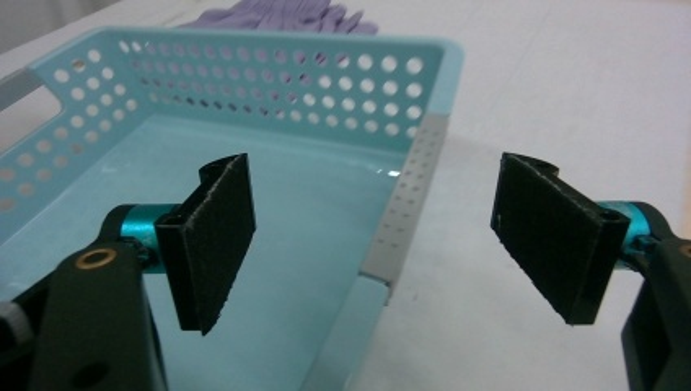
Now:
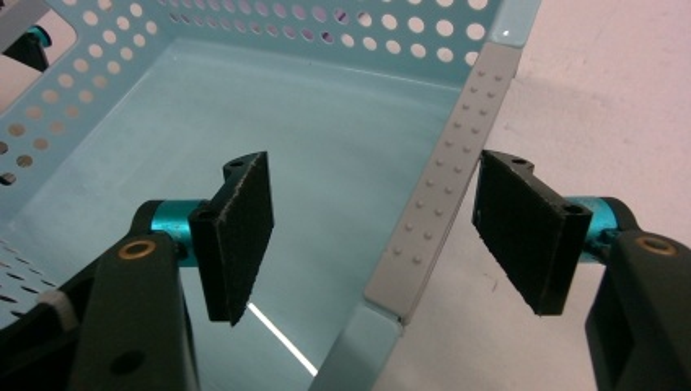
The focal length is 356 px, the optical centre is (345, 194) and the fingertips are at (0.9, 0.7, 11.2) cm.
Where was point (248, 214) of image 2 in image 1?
[223, 219]
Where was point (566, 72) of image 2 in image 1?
[471, 133]
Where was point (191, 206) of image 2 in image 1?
[164, 211]
